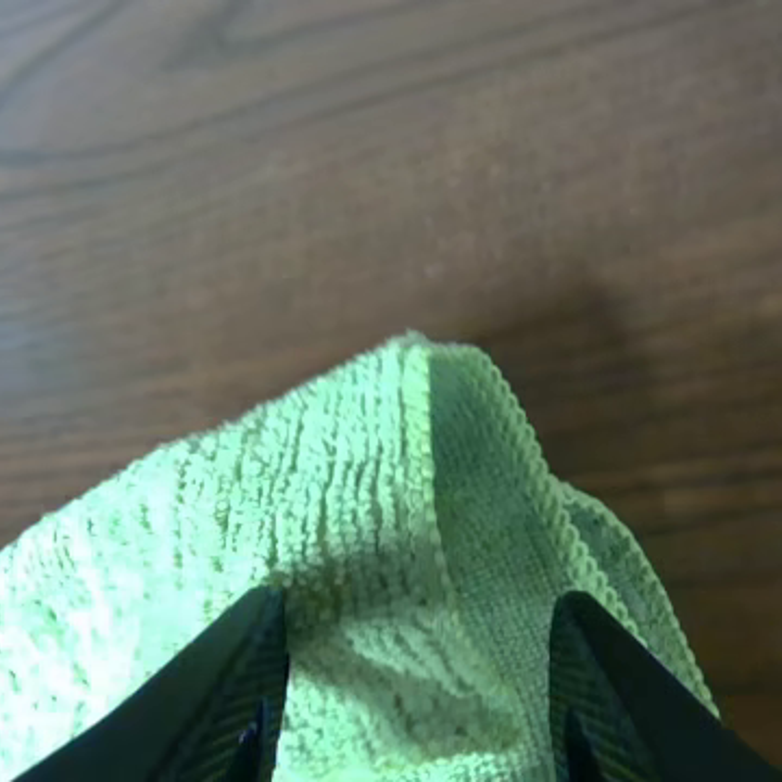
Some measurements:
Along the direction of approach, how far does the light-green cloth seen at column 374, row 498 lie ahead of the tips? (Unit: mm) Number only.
12
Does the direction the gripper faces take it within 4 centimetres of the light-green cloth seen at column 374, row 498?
yes
